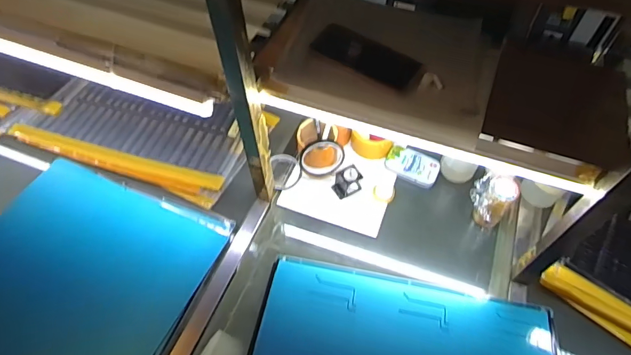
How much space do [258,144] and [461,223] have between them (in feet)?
1.633

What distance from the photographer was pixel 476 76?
59.3 cm

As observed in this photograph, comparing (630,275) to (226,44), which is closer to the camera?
(226,44)

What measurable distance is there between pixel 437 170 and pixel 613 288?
0.383 meters

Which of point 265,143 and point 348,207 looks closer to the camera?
point 265,143

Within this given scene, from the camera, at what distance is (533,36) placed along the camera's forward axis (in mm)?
1841

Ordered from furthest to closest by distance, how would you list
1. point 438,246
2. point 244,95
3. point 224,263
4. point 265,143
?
point 438,246, point 224,263, point 265,143, point 244,95

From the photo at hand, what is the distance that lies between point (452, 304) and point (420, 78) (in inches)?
16.27

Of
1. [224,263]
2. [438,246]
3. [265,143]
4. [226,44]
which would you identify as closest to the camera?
[226,44]

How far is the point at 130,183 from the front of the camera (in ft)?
2.902

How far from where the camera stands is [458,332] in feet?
2.299

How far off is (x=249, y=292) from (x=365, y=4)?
56.2cm

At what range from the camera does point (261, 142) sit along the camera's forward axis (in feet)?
2.268

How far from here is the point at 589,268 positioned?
0.752 metres

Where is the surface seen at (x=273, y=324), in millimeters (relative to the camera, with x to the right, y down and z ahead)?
(-72, 254, 721)

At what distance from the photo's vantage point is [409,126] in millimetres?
569

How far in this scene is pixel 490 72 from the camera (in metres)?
0.595

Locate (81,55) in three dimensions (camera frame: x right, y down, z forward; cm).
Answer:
(-38.1, -20.1, 66.0)

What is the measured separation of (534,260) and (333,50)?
49.4 cm

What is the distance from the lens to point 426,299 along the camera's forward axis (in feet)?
2.423

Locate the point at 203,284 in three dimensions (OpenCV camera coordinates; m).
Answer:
(-0.205, 0.194, 0.759)

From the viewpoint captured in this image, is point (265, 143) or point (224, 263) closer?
point (265, 143)

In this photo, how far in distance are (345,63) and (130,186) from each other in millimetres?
555
